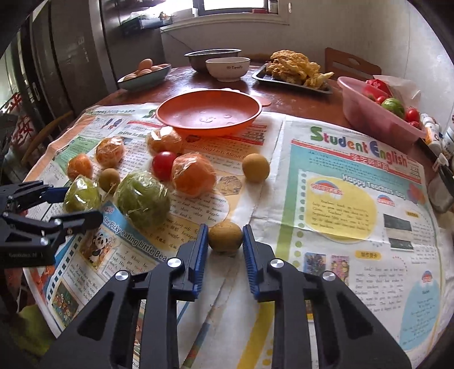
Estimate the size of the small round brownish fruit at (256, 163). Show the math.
True size ~ 2.7 cm
Edge pixels: (256, 153), (256, 182)
Apparent size = 182 - 153 = 29 px
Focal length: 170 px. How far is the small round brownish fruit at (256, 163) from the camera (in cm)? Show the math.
Depth = focal length * true size / apparent size = 170 * 2.7 / 29 = 15.8 cm
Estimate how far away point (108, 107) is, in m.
0.35
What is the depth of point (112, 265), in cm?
11.4
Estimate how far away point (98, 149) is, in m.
0.17
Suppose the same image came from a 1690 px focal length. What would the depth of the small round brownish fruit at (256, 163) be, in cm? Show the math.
Depth = focal length * true size / apparent size = 1690 * 2.7 / 29 = 157.3 cm
